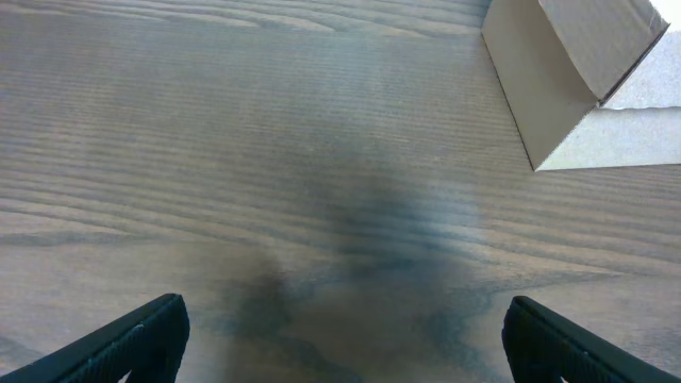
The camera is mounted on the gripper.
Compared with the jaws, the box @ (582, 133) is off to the right.
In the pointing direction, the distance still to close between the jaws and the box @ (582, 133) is 4.1 inches.
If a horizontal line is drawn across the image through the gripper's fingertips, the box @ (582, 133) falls above it.
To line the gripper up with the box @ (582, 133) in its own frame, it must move 0.8 inches up.
